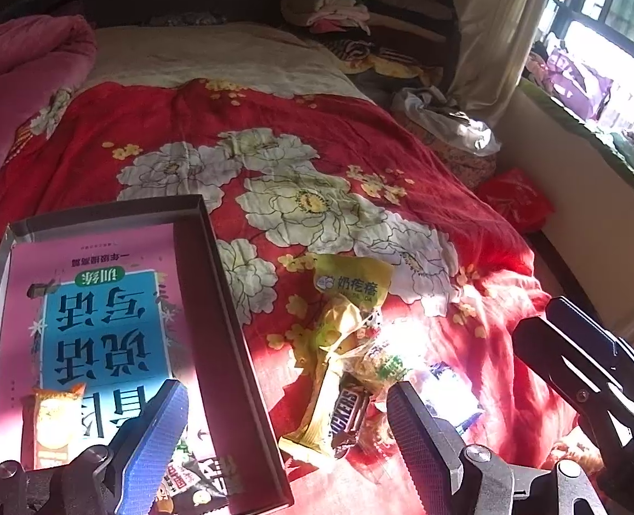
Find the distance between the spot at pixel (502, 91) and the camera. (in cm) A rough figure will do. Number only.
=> 138
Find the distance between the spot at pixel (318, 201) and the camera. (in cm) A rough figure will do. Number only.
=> 41
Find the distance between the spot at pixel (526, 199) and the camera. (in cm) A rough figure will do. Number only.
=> 134
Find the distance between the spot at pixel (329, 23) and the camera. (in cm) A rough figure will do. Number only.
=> 134
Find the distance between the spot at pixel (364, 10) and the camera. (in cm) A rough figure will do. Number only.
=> 136
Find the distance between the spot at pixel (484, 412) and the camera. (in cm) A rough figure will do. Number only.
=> 26
